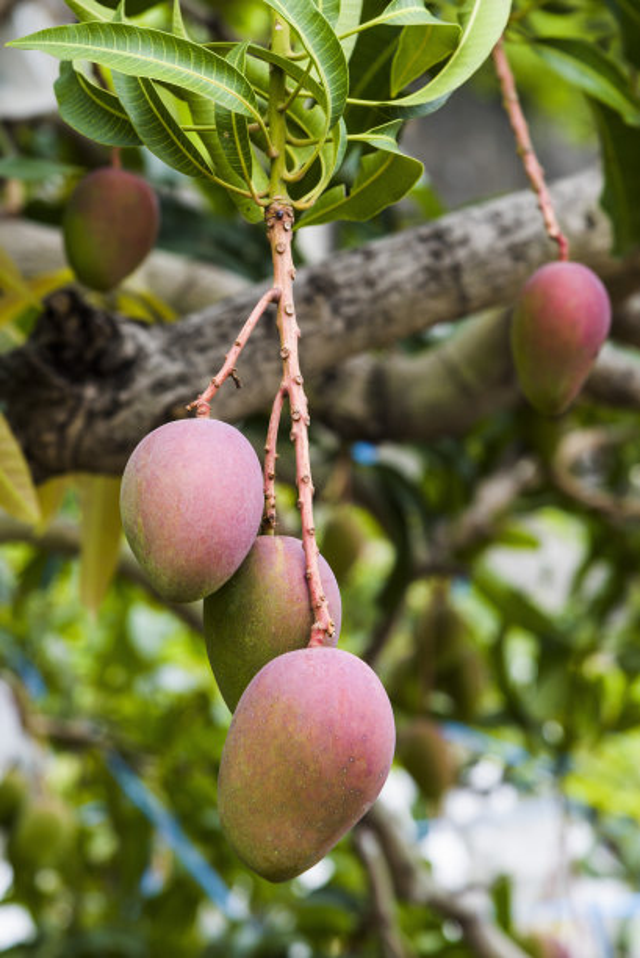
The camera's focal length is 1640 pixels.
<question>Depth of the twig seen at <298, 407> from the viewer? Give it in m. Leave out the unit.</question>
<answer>0.737</answer>
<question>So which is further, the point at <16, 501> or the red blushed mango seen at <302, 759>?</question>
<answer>point at <16, 501></answer>
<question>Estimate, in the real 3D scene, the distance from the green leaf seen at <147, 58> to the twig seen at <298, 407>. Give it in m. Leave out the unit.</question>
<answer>0.189</answer>
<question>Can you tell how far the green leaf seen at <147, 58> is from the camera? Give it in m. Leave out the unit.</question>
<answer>0.782</answer>
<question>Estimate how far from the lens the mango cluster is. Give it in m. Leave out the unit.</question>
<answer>0.765</answer>
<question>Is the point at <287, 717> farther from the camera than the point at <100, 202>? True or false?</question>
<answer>False</answer>
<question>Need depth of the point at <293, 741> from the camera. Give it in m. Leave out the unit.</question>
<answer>0.703</answer>
